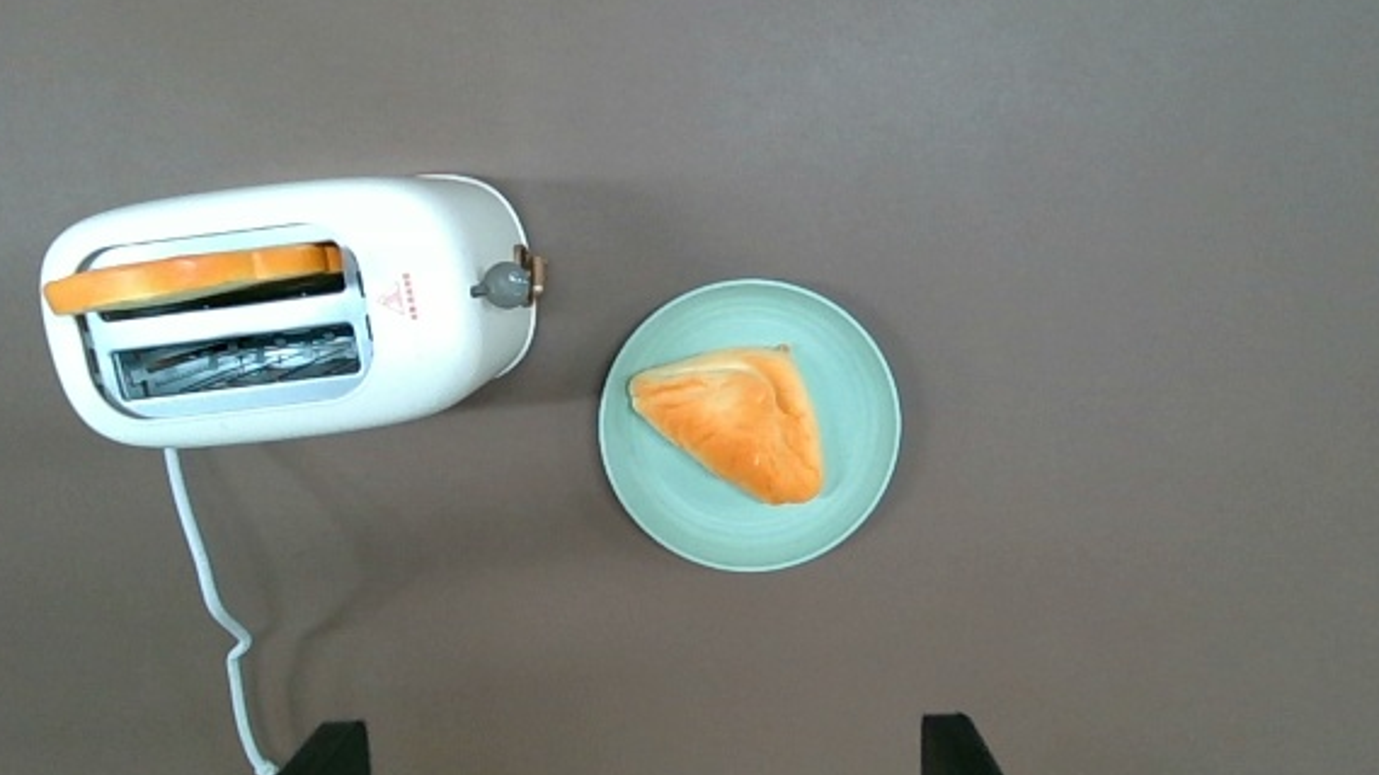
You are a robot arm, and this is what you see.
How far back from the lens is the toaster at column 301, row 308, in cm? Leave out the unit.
47.1
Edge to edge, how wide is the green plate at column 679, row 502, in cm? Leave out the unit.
19.9
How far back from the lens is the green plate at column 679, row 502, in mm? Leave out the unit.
640
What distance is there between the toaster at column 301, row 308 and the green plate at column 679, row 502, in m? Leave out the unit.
0.277
